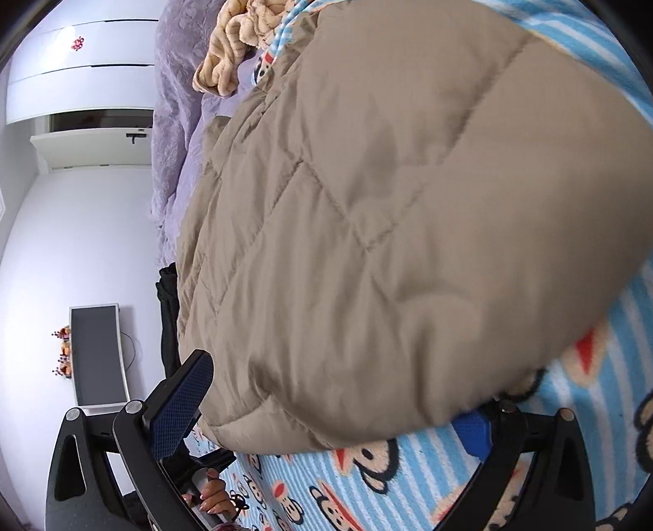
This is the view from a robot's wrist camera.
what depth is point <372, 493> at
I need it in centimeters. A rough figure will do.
13 centimeters.
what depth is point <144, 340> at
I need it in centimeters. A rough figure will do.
141 centimeters.
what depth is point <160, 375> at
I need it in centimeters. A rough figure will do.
136 centimeters.
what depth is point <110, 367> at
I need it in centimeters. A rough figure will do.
110 centimeters.
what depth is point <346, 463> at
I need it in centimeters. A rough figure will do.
15 centimeters.
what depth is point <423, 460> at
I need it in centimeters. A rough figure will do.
11 centimeters.
